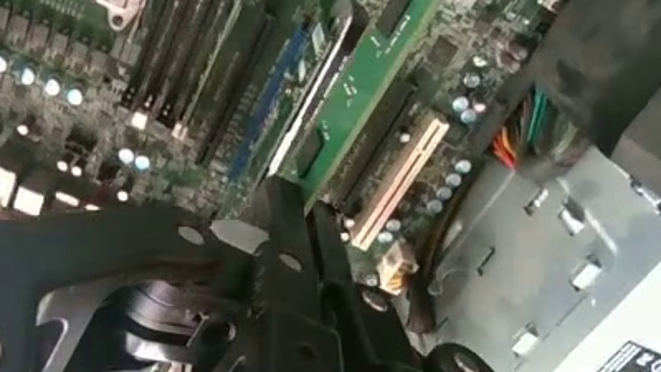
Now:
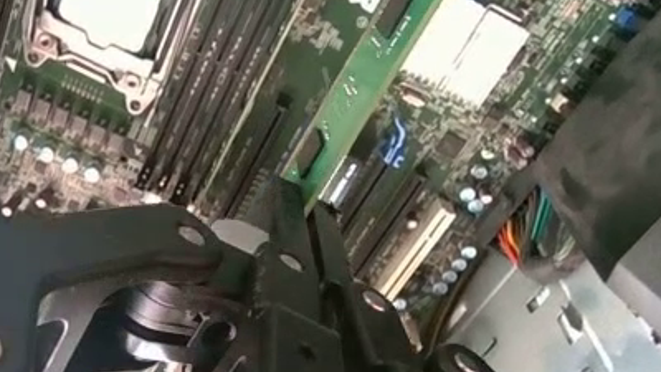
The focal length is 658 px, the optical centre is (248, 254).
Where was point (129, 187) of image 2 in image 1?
[114, 110]
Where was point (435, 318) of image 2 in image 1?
[430, 238]
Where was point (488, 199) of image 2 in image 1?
[481, 107]
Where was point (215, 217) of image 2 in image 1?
[203, 138]
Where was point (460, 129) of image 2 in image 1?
[451, 35]
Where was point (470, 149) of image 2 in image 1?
[462, 56]
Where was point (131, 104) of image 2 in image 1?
[113, 19]
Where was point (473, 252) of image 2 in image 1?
[467, 165]
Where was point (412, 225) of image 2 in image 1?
[405, 139]
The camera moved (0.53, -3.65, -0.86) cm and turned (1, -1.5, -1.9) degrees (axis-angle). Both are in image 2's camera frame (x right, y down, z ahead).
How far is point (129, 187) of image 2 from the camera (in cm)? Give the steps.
Match in image 1: (114, 110)
Lens distortion: small
Without the rotation = (114, 110) rotated by (-1, 1.5, 1.9) degrees = (137, 119)
Shift in y = 119 - 187 = -68 px
Pixels from centre = 119 - 254 = -135 px
Depth = (focal length · move down - pixels from centre · move ahead) / shift = (658 · (-3.65) - (-135) · (-0.86)) / (-68) = (-2401.7 - 116.1) / (-68) = -2517.8 / (-68) = 37.0 cm
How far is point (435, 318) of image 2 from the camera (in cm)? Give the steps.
Match in image 1: (430, 238)
Lens distortion: small
Without the rotation = (430, 238) rotated by (-1, 1.5, 1.9) degrees = (449, 256)
Shift in y = 256 - 318 = -62 px
Pixels from centre = 256 - 254 = 2 px
Depth = (focal length · move down - pixels from centre · move ahead) / shift = (658 · (-3.65) - 2 · (-0.86)) / (-62) = (-2401.7 - (-1.72)) / (-62) = -2399.98 / (-62) = 38.7 cm
